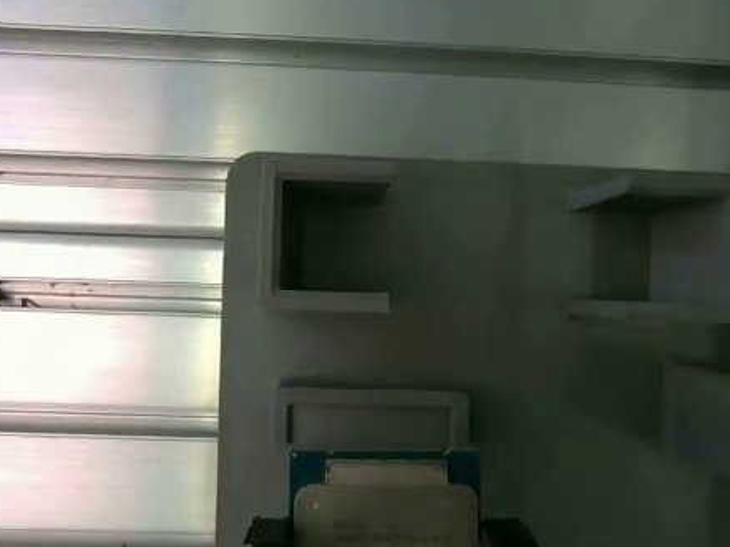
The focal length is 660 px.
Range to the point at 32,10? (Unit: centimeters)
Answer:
about 20.2 cm
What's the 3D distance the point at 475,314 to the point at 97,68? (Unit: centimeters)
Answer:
about 14.0 cm
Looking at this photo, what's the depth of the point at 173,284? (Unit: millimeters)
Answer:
about 205 mm
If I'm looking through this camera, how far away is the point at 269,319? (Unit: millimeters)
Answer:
about 200 mm
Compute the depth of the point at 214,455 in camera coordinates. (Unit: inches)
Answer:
about 8.0 in
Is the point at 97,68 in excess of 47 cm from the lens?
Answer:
no
